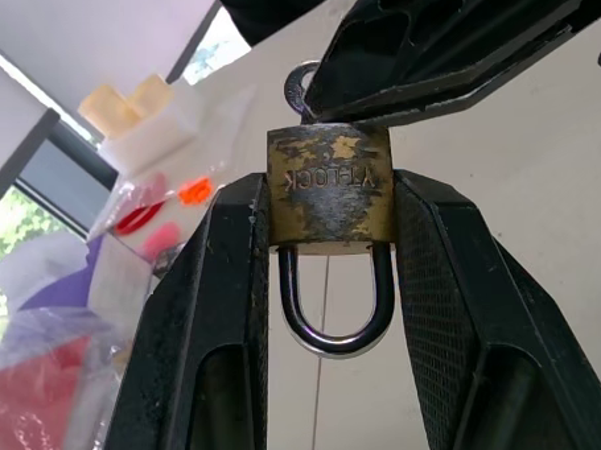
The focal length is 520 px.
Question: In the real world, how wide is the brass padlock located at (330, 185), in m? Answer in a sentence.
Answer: For the brass padlock located at (330, 185), the width is 0.022 m.

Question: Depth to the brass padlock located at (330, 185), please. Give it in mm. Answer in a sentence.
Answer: In camera coordinates, the brass padlock located at (330, 185) has a depth of 93 mm.

